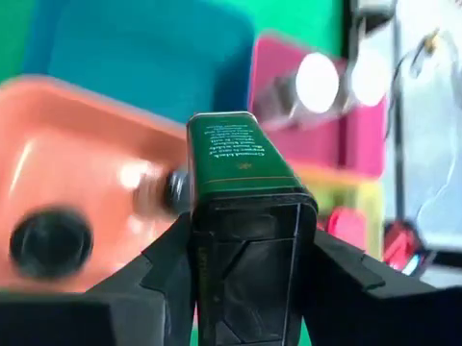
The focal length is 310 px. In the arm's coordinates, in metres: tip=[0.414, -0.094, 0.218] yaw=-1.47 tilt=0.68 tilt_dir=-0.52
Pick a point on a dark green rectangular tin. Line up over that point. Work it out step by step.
Dark green rectangular tin: pixel (243, 183)
Where the gripper would land: (126, 229)
Error right in the picture: about -0.016 m, ignoring height (the point only appears right of the landing spot because of the viewpoint)
Error up in the picture: about 0.011 m
Picture right, in the arm's axes = (cos(yaw), sin(yaw)) = (cos(-1.47), sin(-1.47)) = (0.101, -0.995)
Picture up, in the arm's axes = (-sin(yaw), cos(yaw)) = (0.995, 0.101)
Move = error right * picture right + error up * picture up = -0.016 * (0.101, -0.995) + 0.011 * (0.995, 0.101) = (0.009, 0.017) m
Target = tip + move = (0.414, -0.094) + (0.009, 0.017) = (0.423, -0.077) m
Distance to move = sqrt(0.009^2 + 0.017^2) = 0.019 m
Lined up before moving (within 0.02 m)? 0.019 < 0.02, so yes
